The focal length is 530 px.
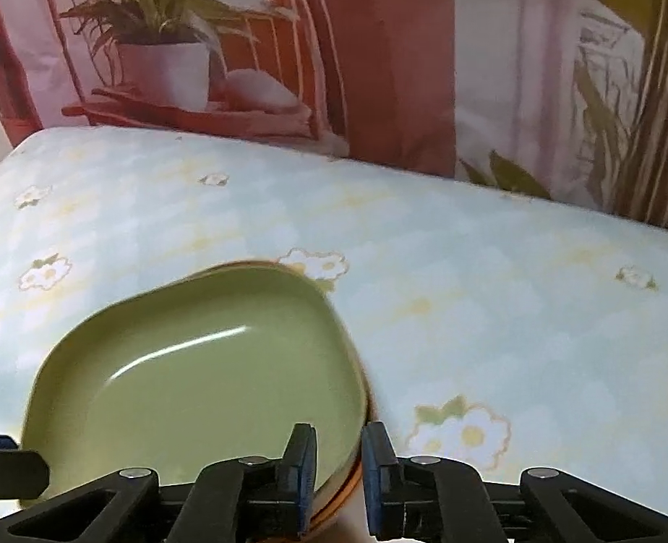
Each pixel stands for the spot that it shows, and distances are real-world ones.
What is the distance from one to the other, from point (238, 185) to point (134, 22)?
0.292 metres

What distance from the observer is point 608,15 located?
0.300 m

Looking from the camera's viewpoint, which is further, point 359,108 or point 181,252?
point 359,108

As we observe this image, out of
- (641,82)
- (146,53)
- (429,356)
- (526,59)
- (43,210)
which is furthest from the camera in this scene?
(146,53)

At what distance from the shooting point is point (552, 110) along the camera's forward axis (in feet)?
1.233

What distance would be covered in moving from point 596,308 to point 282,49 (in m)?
0.359

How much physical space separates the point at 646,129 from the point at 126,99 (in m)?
0.587

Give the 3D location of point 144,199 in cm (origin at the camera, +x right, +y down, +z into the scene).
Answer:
(-15.2, -6.0, 41.7)

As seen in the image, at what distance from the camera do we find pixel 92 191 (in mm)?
442

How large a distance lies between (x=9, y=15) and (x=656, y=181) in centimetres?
82.6

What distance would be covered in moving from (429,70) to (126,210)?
267 millimetres

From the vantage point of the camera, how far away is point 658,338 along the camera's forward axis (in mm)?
253

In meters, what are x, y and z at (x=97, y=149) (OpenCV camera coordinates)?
(-0.240, -0.128, 0.508)

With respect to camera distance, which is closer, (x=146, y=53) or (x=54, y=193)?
(x=54, y=193)

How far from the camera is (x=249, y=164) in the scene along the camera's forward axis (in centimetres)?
43.2

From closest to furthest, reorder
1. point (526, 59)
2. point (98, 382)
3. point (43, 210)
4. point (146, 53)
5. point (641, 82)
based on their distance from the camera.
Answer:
point (98, 382), point (641, 82), point (526, 59), point (43, 210), point (146, 53)

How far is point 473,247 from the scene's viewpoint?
32.4 centimetres

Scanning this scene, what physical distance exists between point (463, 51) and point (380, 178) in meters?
0.120

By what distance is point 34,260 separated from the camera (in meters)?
0.381

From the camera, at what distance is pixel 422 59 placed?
0.411m

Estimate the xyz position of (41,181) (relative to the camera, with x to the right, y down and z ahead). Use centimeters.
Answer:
(-28.9, -9.3, 47.8)

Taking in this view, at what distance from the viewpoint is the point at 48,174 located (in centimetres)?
48.8

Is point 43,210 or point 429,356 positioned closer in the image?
point 429,356
